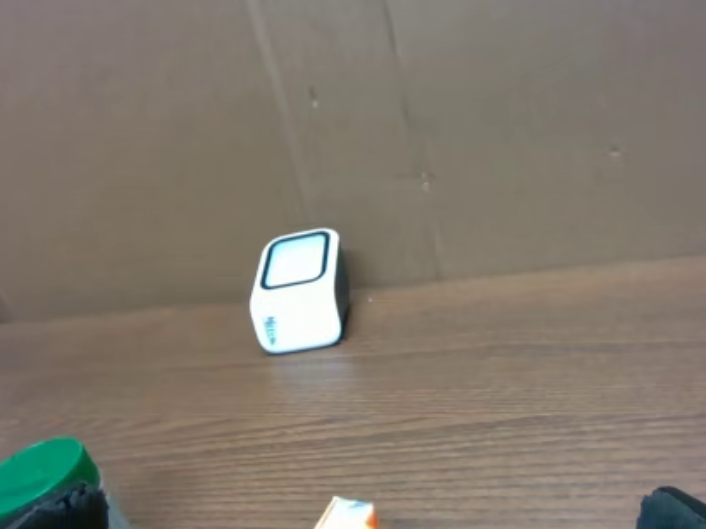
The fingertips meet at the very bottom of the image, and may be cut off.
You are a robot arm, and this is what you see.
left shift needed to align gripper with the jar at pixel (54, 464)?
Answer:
Yes.
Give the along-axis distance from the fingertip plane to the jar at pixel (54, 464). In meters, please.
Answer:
0.189
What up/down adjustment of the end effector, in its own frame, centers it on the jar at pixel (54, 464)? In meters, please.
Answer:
0.151 down
